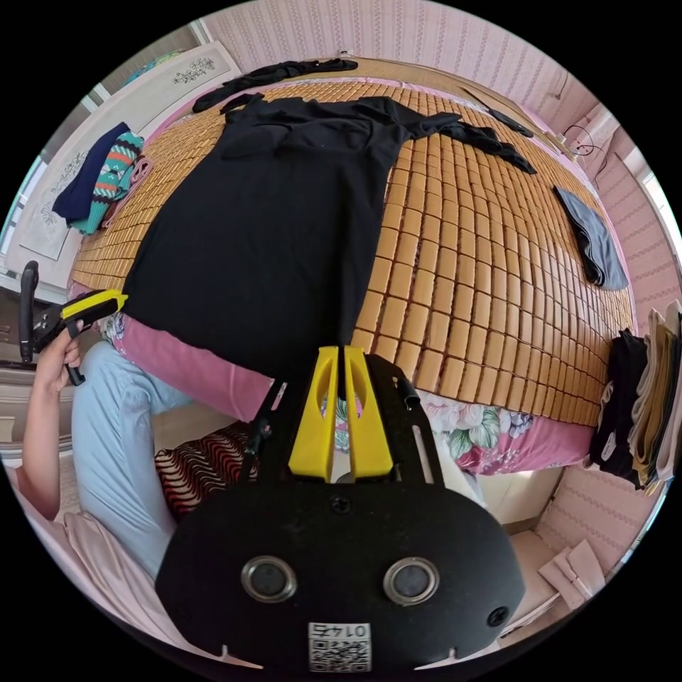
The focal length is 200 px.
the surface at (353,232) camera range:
0.17 m
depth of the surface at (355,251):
0.17 m
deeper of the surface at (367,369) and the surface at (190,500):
the surface at (190,500)
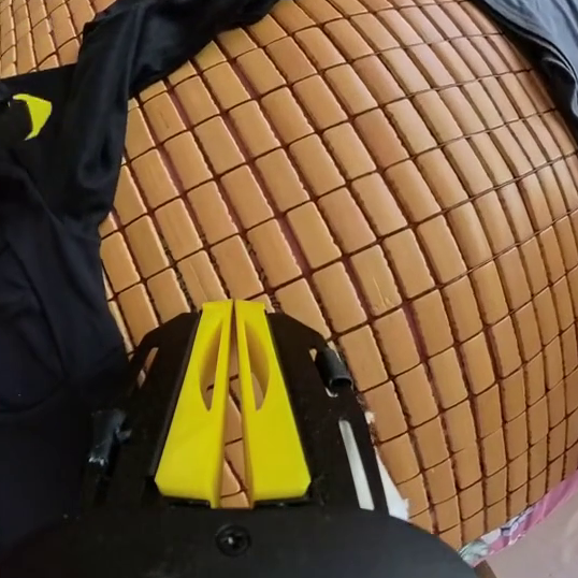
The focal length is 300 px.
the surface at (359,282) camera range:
0.15 m
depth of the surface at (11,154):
0.13 m
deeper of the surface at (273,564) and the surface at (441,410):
the surface at (441,410)
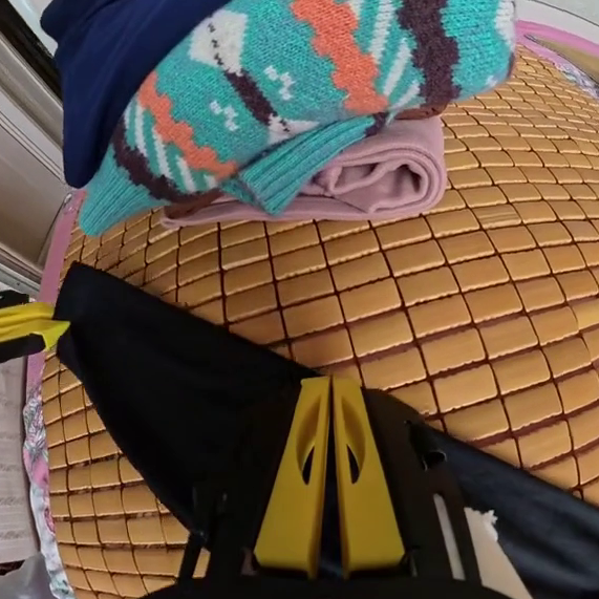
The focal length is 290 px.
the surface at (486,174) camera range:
0.19 m
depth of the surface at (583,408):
0.11 m
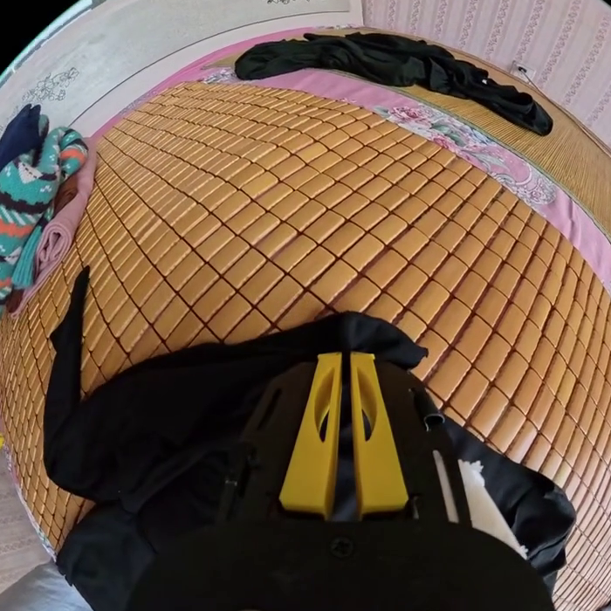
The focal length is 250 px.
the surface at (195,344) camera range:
0.20 m
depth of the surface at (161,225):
0.26 m
